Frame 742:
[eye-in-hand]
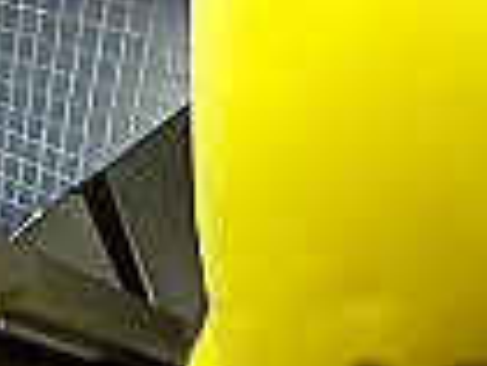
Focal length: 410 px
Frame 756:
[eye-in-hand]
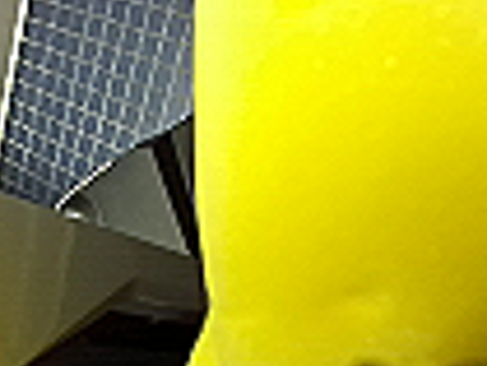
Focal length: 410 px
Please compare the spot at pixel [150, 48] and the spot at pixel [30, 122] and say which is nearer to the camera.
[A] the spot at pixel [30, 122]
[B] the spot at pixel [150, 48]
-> [B] the spot at pixel [150, 48]
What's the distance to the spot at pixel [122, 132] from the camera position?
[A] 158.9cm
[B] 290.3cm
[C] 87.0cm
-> [C] 87.0cm
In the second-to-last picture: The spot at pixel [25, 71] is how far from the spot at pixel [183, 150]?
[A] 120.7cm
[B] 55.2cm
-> [B] 55.2cm
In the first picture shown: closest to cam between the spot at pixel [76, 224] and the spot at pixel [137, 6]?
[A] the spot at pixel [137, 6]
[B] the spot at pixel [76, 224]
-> [B] the spot at pixel [76, 224]
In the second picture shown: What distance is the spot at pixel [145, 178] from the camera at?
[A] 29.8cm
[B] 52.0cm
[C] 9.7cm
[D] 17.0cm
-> [B] 52.0cm
